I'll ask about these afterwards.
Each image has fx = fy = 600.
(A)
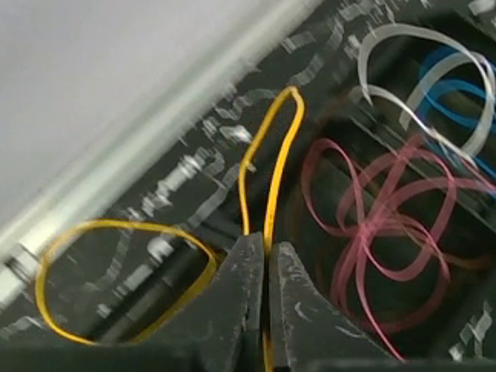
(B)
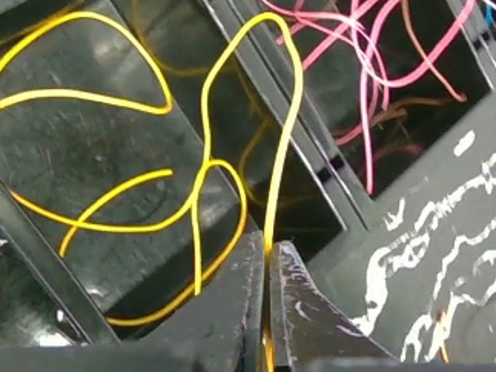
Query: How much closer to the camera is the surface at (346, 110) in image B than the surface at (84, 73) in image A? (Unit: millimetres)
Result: 100
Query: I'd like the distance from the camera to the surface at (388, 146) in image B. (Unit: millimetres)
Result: 324
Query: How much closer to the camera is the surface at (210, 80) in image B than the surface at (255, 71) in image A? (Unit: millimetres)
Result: 232
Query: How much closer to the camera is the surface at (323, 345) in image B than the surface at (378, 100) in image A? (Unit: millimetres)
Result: 319
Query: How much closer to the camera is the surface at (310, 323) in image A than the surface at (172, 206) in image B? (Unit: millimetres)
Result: 210
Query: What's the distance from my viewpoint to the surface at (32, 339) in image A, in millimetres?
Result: 430
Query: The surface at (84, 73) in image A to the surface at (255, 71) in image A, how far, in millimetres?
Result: 138
